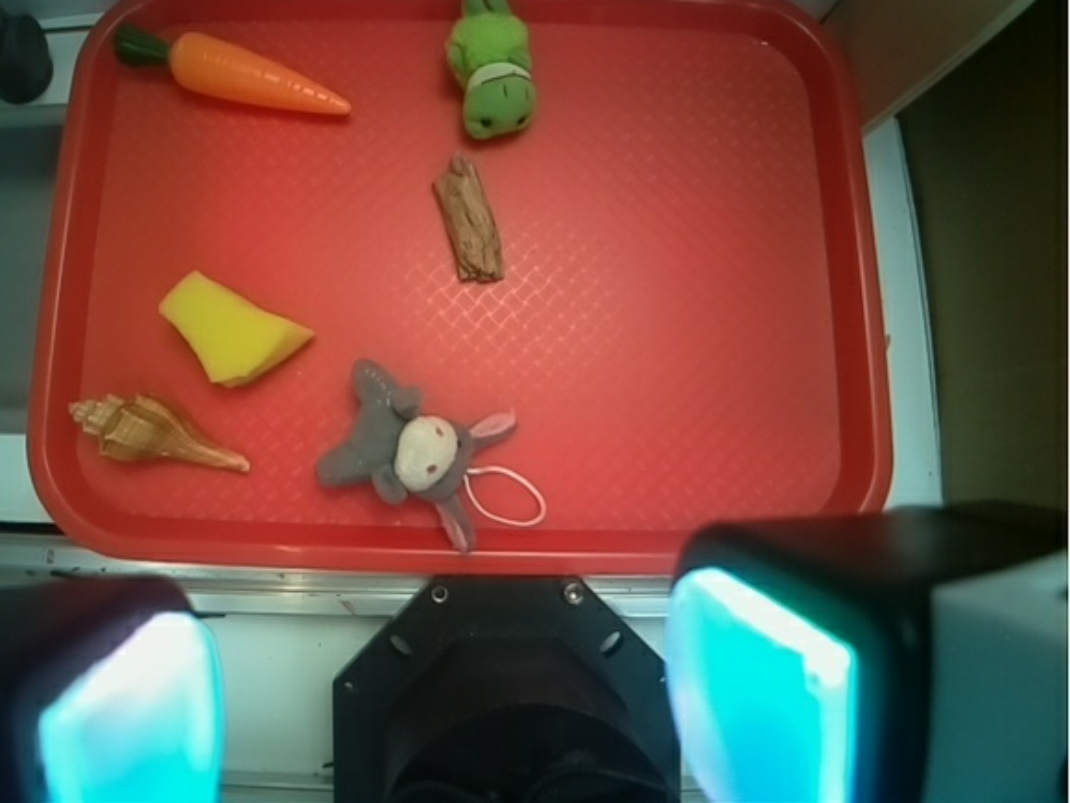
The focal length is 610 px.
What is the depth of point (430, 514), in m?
0.277
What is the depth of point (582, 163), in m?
0.306
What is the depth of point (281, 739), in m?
0.276
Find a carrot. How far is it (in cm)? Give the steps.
Position in the image: (249, 74)
Edges: (223, 98), (241, 47)
Size in pixels = sqrt((241 - 223)^2 + (98 - 47)^2) = 54 px
Real size: about 2.6 cm
Depth = focal length * real size / size in pixels = 610 * 2.6 / 54 = 29.4 cm
